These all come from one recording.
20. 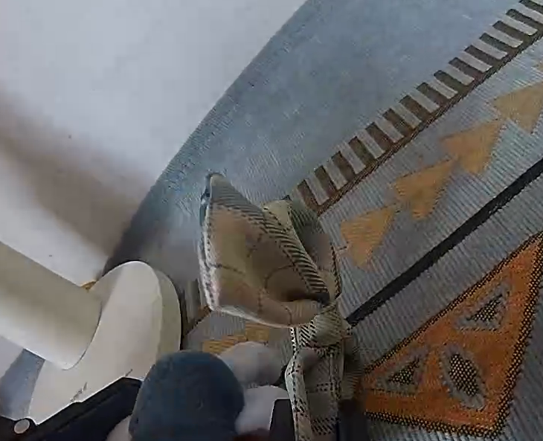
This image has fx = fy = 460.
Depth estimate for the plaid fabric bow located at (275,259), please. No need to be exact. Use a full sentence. The plaid fabric bow located at (275,259) lies at roughly 10 cm from the camera.
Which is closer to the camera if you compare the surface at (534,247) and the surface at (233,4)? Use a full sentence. Between the surface at (534,247) and the surface at (233,4), the one that comes first in depth is the surface at (534,247).
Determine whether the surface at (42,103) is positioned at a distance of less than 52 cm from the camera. yes
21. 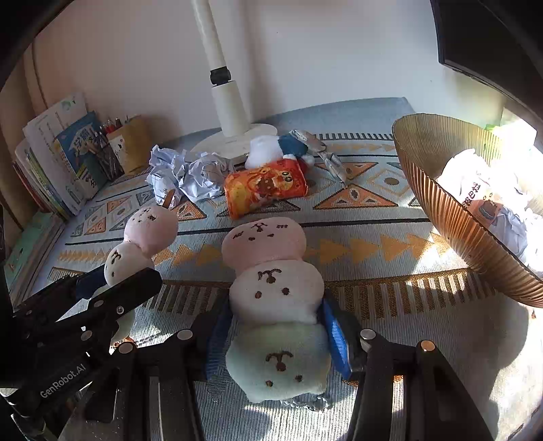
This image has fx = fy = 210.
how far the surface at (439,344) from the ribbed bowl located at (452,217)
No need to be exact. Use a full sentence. Measured in 3D, the distance from the surface at (439,344) to the ribbed bowl located at (452,217) is 8 cm.
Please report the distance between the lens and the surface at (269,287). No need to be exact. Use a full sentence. The estimated depth of the surface at (269,287) from the camera is 10 cm.
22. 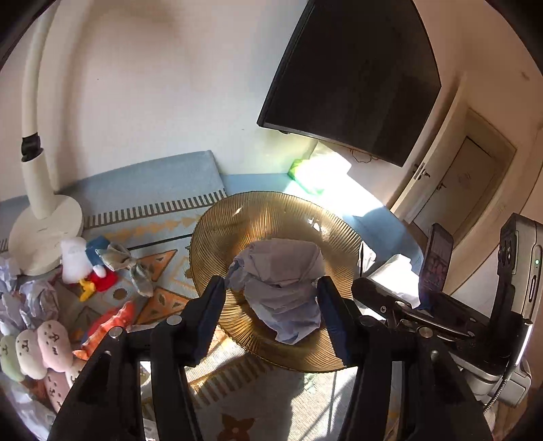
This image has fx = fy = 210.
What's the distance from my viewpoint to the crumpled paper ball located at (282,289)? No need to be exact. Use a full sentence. The image puts the crumpled paper ball located at (282,289) at a depth of 13 cm.
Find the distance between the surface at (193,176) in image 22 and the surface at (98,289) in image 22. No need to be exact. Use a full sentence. The surface at (193,176) in image 22 and the surface at (98,289) in image 22 sit about 26 cm from each other.
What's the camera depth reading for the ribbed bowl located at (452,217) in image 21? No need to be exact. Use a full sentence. The depth of the ribbed bowl located at (452,217) in image 21 is 9 cm.
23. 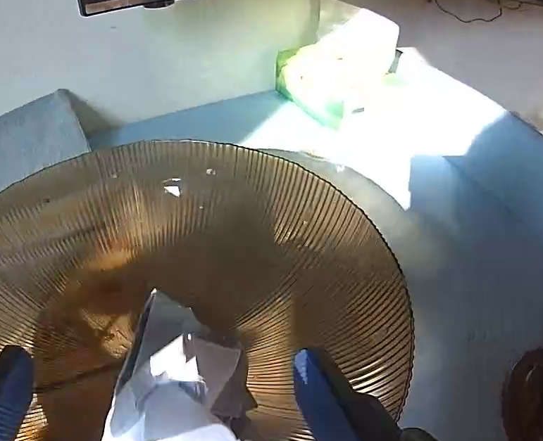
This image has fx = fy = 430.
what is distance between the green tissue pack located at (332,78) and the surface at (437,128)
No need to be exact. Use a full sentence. The surface at (437,128) lies at a distance from the green tissue pack located at (332,78) of about 12 cm.
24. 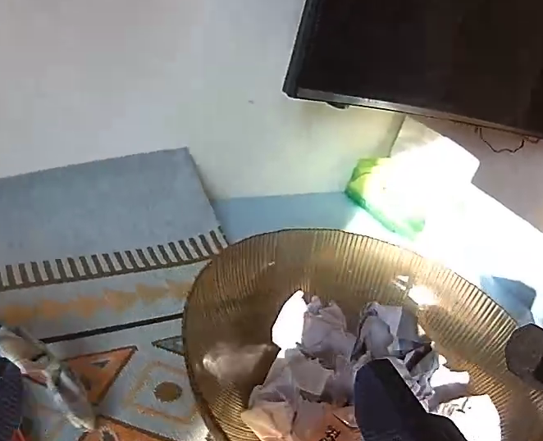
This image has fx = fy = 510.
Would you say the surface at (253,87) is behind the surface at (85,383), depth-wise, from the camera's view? yes
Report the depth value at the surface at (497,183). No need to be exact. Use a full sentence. Along the camera's viewing axis, the surface at (497,183) is 94 cm out.
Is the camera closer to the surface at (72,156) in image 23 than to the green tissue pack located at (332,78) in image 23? yes
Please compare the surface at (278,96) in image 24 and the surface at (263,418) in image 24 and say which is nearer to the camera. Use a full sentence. Looking at the surface at (278,96) in image 24 and the surface at (263,418) in image 24, the camera sits closer to the surface at (263,418) in image 24.
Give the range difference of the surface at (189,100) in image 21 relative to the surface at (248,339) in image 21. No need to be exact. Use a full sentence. From the viewpoint, the surface at (189,100) in image 21 is farther than the surface at (248,339) in image 21 by approximately 25 cm.
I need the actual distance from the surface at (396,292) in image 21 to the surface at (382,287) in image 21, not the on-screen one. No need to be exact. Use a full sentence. The actual distance between the surface at (396,292) in image 21 and the surface at (382,287) in image 21 is close to 1 cm.
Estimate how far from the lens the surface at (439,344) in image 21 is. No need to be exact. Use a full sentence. The surface at (439,344) in image 21 is at a depth of 9 cm.
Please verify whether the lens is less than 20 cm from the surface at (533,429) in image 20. yes
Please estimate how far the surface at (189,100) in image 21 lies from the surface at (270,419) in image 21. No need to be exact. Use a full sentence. Measured point to point, the surface at (189,100) in image 21 and the surface at (270,419) in image 21 are 51 cm apart.
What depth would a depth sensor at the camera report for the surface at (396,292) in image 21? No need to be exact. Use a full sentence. The surface at (396,292) in image 21 lies at roughly 13 cm from the camera.
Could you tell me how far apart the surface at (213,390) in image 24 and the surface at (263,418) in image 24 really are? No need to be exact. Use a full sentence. The estimated distance from the surface at (263,418) in image 24 to the surface at (213,390) in image 24 is 3 cm.
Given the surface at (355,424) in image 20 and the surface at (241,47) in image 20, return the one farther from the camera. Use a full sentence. When the surface at (355,424) in image 20 and the surface at (241,47) in image 20 are compared by camera distance, the farther is the surface at (241,47) in image 20.
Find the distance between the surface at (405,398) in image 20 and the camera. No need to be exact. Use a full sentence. The estimated depth of the surface at (405,398) in image 20 from the camera is 12 cm.
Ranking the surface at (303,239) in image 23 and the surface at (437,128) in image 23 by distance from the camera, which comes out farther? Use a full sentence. Out of the surface at (303,239) in image 23 and the surface at (437,128) in image 23, the one further from the camera is the surface at (437,128) in image 23.
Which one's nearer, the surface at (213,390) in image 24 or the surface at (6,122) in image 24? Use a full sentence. Of the surface at (213,390) in image 24 and the surface at (6,122) in image 24, the shallower in depth is the surface at (213,390) in image 24.
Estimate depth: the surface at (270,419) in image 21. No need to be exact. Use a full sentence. The distance between the lens and the surface at (270,419) in image 21 is 9 cm.
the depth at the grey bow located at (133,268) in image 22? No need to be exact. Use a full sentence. The distance between the lens and the grey bow located at (133,268) in image 22 is 19 cm.
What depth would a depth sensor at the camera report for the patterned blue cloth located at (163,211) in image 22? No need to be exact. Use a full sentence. The scene depth at the patterned blue cloth located at (163,211) in image 22 is 31 cm.
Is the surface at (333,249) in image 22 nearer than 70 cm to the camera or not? yes
